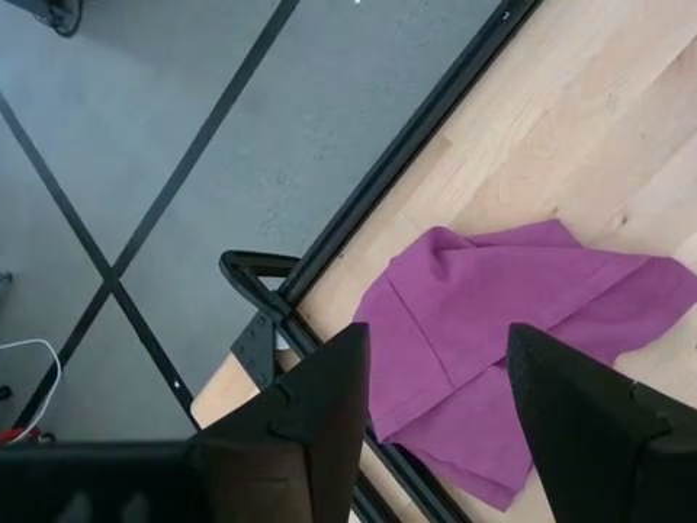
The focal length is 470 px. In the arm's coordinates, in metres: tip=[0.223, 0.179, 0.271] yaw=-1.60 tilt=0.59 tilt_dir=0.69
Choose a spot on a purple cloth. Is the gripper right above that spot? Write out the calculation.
Purple cloth: at (463, 285)
Spot straight below the gripper: (559, 318)
Offset right in the image ≈ -0.067 m
Offset up in the image ≈ 0.025 m
Image right, in the arm's axes = (cos(yaw), sin(yaw)) = (cos(-1.60), sin(-1.60)) = (-0.029, -1.000)
Image up, in the arm's axes = (-sin(yaw), cos(yaw)) = (1.000, -0.029)
Move = offset right × image right + offset up × image up = -0.067 × (-0.029, -1.000) + 0.025 × (1.000, -0.029) = (0.027, 0.066) m
Target = tip + move = (0.223, 0.179) + (0.027, 0.066) = (0.250, 0.245) m
Distance to move = √(0.027² + 0.066²) = 0.071 m
Lined up (within 0.02 m)? 0.071 ≥ 0.02, so no
